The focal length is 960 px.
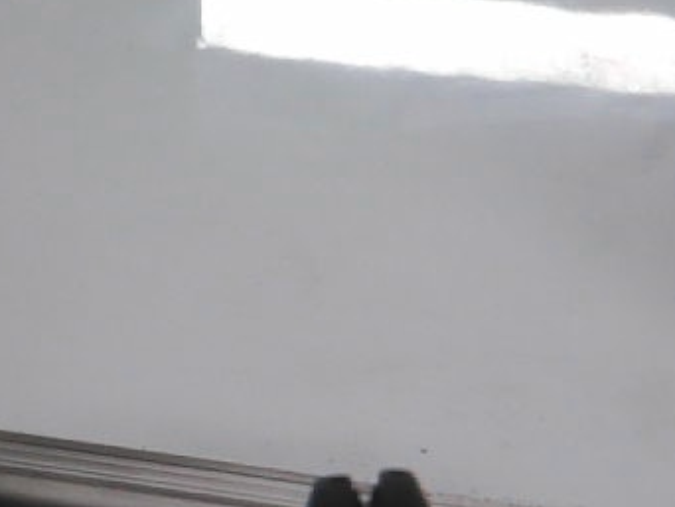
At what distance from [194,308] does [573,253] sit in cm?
11.2

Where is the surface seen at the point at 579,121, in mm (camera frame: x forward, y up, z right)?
(296, 40, 74)

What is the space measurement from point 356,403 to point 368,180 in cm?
6.7

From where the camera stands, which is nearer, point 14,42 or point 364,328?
point 364,328

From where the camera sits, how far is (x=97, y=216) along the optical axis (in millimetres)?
288

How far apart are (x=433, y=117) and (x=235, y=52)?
0.064 m

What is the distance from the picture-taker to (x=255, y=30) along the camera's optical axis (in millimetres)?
304

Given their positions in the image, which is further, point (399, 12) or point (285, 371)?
point (399, 12)

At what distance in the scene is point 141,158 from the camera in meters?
0.293

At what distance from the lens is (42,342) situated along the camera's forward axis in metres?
0.278

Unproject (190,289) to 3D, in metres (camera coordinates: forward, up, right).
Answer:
(0.281, -0.010, -0.043)

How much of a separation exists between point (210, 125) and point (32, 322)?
0.078 meters

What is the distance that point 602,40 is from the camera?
30.4cm

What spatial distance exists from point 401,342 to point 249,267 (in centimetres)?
5.0

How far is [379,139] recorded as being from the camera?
295 millimetres

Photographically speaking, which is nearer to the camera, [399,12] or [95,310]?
[95,310]

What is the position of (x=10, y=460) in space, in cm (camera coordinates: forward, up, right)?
(26.7, -5.7, -8.9)

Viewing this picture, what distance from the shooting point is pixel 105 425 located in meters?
0.271

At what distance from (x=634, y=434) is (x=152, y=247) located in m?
0.148

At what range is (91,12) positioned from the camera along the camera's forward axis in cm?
30.6

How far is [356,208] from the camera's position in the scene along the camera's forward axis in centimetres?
28.8
